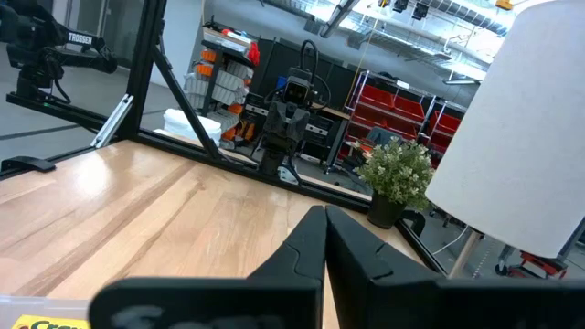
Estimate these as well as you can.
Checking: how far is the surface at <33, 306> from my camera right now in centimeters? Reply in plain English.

That's 20.6cm.

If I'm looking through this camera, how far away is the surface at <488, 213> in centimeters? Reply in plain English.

It's about 31.4cm away.

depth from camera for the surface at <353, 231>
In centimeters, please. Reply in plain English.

It's 8.2cm away.

